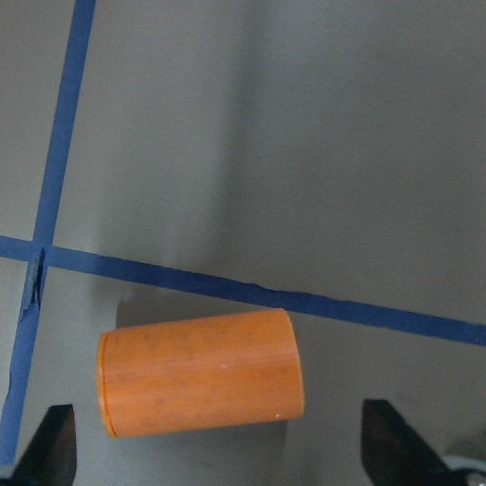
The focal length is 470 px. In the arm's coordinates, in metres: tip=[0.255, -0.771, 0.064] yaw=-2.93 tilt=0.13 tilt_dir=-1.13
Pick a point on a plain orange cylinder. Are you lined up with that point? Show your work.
Plain orange cylinder: pixel (197, 374)
Spot straight below the gripper: (212, 395)
Error right in the image ≈ -0.005 m
Error up in the image ≈ 0.008 m
Image right, in the arm's axes = (cos(yaw), sin(yaw)) = (cos(-2.93), sin(-2.93)) = (-0.978, -0.210)
Image up, in the arm's axes = (-sin(yaw), cos(yaw)) = (0.210, -0.978)
Move = error right × image right + error up × image up = -0.005 × (-0.978, -0.210) + 0.008 × (0.210, -0.978) = (0.007, -0.007) m
Goal = tip + move = (0.255, -0.771) + (0.007, -0.007) = (0.262, -0.778) m
Distance to move = √(0.007² + (-0.007)²) = 0.010 m
Lined up (within 0.02 m)? 0.010 < 0.02, so yes
